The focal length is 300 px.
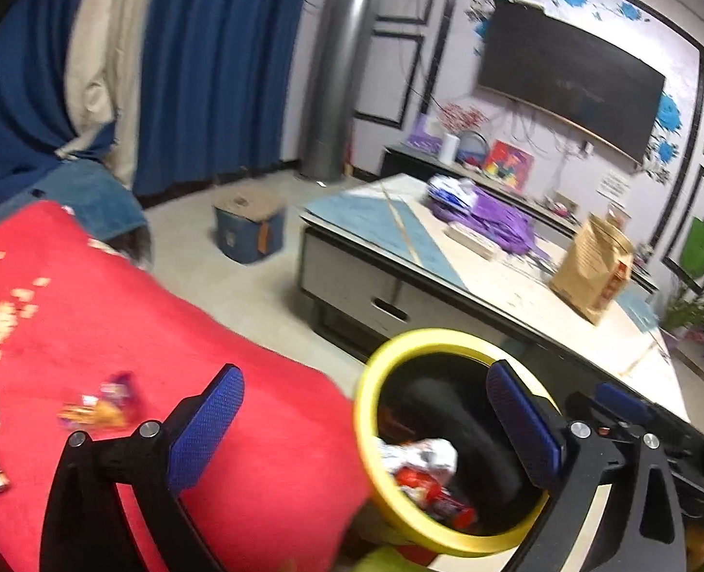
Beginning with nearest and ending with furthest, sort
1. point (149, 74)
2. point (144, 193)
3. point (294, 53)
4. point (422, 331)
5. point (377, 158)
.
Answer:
point (422, 331) → point (149, 74) → point (144, 193) → point (294, 53) → point (377, 158)

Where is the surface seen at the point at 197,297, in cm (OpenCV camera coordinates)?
(-59.9, 4.5, 104.6)

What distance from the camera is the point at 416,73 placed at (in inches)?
69.41

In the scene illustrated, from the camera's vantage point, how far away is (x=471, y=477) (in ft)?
1.20

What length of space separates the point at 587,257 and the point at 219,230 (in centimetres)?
136.4

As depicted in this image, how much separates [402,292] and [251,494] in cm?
62.0

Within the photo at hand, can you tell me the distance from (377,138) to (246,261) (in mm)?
1568

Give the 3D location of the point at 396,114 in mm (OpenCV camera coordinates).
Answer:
(329, -1316, 2006)

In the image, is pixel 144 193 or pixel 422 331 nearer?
pixel 422 331

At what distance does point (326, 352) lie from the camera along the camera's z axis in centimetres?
97.4

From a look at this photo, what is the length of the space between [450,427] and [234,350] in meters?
0.35

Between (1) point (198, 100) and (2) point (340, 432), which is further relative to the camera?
(1) point (198, 100)

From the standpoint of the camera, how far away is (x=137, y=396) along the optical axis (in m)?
0.16

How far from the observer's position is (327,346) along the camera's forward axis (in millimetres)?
990

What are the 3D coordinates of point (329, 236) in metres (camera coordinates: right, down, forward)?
(-0.059, -0.127, 0.764)

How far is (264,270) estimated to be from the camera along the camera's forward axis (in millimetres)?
1251

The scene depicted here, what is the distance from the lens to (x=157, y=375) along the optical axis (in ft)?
0.58

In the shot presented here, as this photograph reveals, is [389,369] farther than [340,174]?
No

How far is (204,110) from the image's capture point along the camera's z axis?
1421 millimetres

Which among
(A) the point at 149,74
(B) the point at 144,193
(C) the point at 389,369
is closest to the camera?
(C) the point at 389,369

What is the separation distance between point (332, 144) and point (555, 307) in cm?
195.0

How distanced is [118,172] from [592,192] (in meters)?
2.90

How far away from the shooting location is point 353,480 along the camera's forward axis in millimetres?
171
